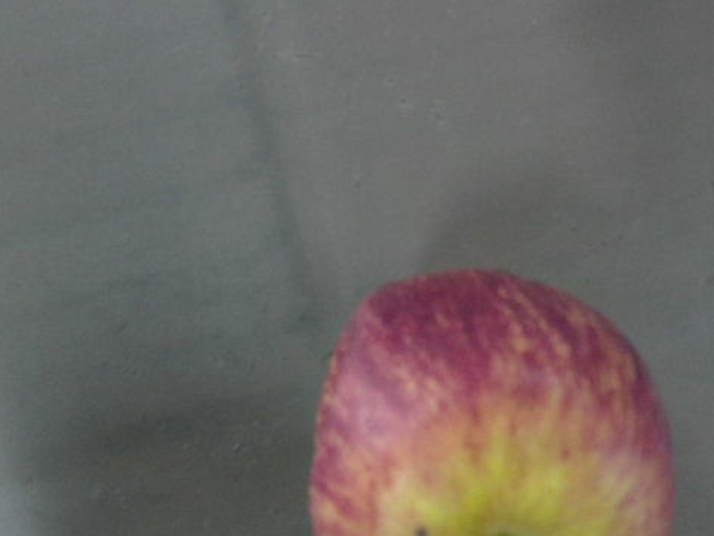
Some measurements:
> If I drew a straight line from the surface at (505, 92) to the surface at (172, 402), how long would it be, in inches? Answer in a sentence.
The surface at (172, 402) lies at a distance from the surface at (505, 92) of about 4.3 in.
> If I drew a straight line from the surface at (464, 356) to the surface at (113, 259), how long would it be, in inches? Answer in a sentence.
The surface at (113, 259) lies at a distance from the surface at (464, 356) of about 3.9 in.
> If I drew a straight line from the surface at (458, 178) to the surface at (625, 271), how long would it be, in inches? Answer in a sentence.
The surface at (625, 271) lies at a distance from the surface at (458, 178) of about 1.8 in.
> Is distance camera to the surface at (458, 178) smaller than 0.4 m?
yes
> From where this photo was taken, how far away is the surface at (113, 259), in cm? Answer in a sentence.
The surface at (113, 259) has a depth from the camera of 17.1 cm.
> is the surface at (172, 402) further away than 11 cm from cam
yes
